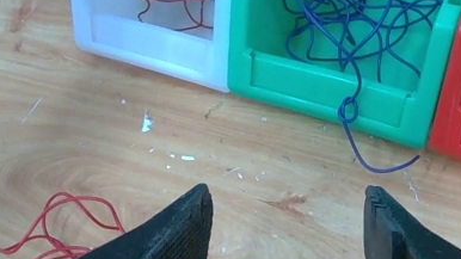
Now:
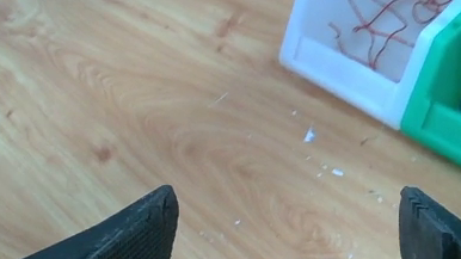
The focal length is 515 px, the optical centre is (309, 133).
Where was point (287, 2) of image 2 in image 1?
out of view
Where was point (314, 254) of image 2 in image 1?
out of view
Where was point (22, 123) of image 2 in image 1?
out of view
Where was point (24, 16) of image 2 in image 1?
out of view
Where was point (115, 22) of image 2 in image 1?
out of view
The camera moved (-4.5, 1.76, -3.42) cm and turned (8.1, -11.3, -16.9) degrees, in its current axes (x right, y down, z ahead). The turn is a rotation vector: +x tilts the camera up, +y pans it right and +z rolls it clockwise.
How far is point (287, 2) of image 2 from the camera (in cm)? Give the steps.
In image 1: out of view, so can't triangulate
Depth by eye: about 50.7 cm
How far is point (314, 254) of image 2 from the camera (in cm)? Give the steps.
In image 1: out of view, so can't triangulate
Depth by eye: about 33.4 cm
